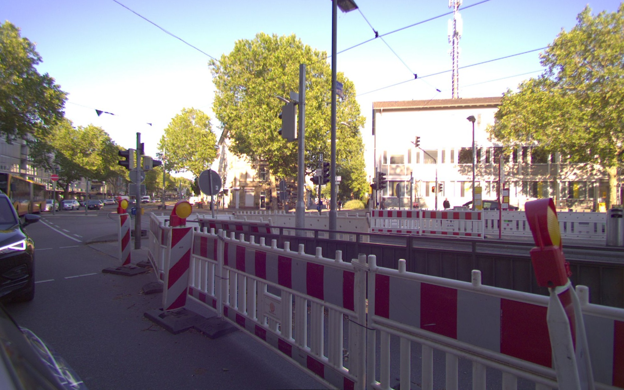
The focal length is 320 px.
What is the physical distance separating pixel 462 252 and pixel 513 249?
6.11 ft

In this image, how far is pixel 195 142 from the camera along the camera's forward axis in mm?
58939

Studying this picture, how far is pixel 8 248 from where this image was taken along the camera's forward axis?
165 inches

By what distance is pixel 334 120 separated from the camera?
16.0 ft

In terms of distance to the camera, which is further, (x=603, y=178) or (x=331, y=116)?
(x=603, y=178)

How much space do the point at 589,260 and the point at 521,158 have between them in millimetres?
32251

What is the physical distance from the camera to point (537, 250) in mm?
9733

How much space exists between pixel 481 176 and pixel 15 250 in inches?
1561

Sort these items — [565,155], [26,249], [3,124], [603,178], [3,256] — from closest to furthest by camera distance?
[3,256] → [26,249] → [565,155] → [603,178] → [3,124]

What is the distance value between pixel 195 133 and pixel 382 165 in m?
35.9

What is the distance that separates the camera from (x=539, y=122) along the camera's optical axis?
83.2 ft

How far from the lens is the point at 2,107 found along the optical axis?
3088cm

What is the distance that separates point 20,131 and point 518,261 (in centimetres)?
4658

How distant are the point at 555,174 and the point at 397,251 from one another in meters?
35.1

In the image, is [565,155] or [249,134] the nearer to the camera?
[565,155]

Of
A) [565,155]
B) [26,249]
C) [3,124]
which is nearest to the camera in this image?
[26,249]

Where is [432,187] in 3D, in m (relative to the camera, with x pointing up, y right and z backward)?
(0.72, 14.61, -37.69)

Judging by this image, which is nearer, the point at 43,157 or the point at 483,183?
the point at 483,183

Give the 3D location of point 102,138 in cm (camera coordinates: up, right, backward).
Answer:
(1161, -4453, -7064)

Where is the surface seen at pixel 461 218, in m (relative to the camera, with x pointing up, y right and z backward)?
(-0.85, 5.41, -11.36)

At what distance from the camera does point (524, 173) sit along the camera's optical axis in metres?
35.6

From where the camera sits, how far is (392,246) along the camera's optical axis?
11.1 metres

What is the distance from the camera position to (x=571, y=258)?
8.53 meters
